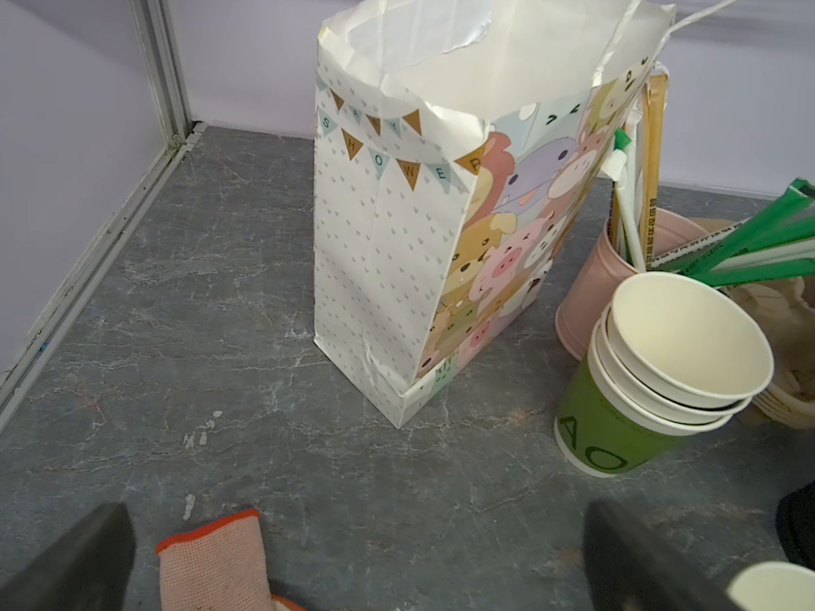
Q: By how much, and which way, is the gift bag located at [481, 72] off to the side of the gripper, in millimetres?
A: 116 mm to the right to line up with the gift bag located at [481, 72].
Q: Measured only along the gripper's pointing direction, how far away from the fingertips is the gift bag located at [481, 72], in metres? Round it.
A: I'd say 0.35 m.
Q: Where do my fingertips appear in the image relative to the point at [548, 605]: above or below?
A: In the image, the fingertips are above the point at [548, 605].
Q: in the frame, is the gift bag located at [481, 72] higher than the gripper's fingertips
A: Yes.
